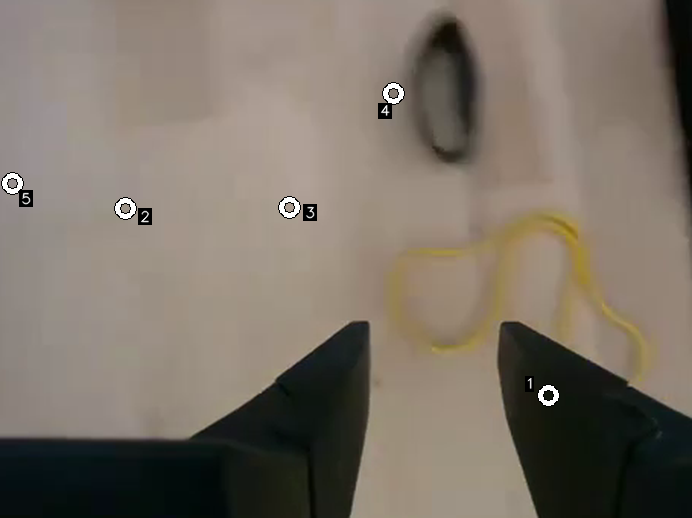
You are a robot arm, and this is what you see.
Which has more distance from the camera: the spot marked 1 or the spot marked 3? the spot marked 3
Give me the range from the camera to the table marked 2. 204 mm
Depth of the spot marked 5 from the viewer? 205 mm
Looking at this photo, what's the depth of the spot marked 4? 201 mm
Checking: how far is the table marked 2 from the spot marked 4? 117 mm
